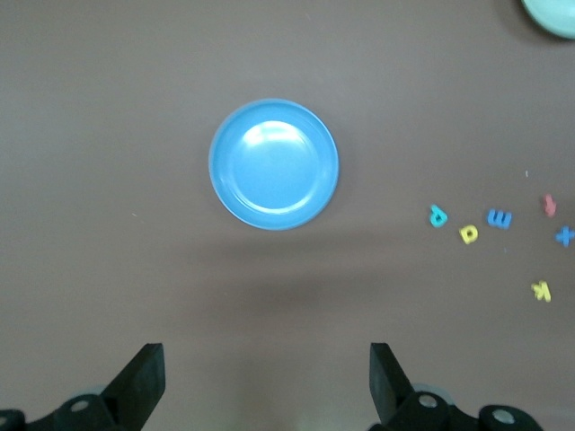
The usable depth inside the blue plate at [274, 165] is 1.9 cm.
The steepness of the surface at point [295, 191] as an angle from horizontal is 3 deg.
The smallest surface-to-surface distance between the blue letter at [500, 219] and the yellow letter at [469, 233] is 2.0 cm.
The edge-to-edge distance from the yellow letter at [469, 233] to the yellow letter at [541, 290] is 13.0 cm.
